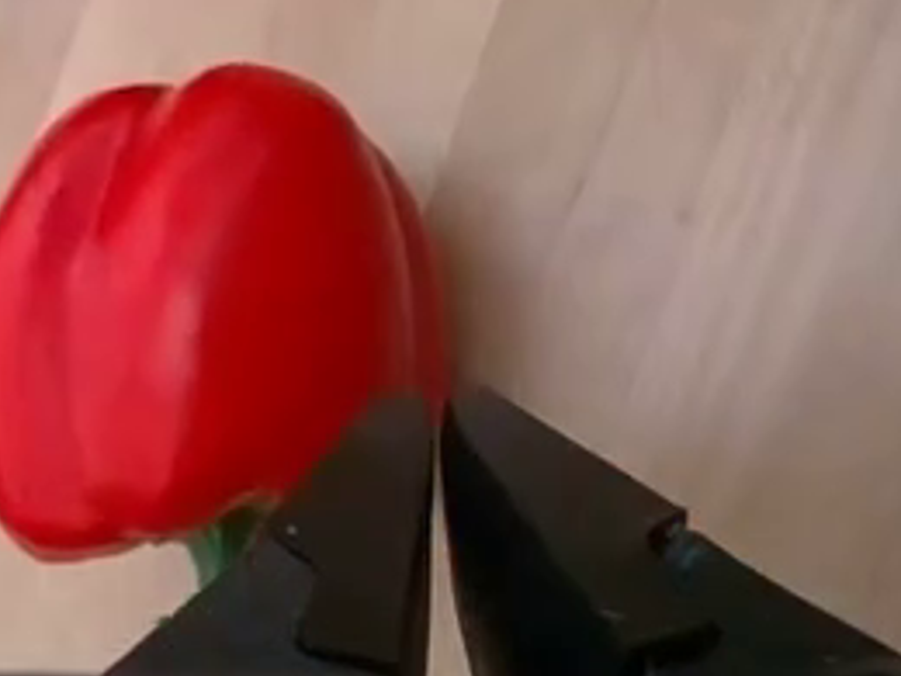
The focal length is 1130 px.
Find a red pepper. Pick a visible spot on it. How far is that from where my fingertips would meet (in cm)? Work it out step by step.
Where the fingertips would meet: pixel (425, 454), depth ≈ 11.0 cm
Red pepper: pixel (209, 303), depth ≈ 15.7 cm
Forward = object depth − fingertip depth = 15.7 − 11.0 = 4.7 cm
Right of the fingertips ≈ -2.6 cm
Down from the fingertips ≈ -1.3 cm
Straight-line distance = √(forward² + right² + down²) = √(4.7² + (-2.6)² + (-1.3)²) = 5.5 cm
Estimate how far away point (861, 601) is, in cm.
18.2
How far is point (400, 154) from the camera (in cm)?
22.2
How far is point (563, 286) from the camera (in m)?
0.207
